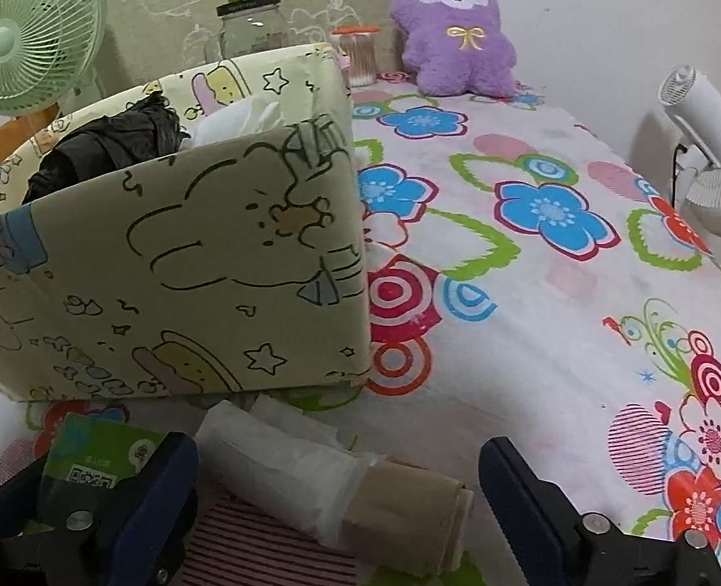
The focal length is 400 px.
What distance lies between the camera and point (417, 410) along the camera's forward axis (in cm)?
13.5

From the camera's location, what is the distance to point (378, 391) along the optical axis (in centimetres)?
14.2

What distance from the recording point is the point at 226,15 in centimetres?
33.0

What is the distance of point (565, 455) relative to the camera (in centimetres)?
11.5

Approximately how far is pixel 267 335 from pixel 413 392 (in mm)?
58

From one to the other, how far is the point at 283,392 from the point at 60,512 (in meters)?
0.095

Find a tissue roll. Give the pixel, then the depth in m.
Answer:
(342, 491), 0.098 m

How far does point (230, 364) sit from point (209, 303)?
3.0 cm

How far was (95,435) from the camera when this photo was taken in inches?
4.12

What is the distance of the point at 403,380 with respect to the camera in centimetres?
14.4

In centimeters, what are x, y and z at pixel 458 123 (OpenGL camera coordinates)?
(9.1, 15.7, -33.1)

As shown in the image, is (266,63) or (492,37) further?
(492,37)

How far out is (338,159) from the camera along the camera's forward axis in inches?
3.26

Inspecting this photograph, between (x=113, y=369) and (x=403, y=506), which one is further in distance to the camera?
(x=113, y=369)

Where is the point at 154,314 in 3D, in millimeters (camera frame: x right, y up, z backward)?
(-61, -5, -105)

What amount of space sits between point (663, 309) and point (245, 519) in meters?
0.210

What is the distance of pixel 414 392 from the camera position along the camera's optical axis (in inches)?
5.52
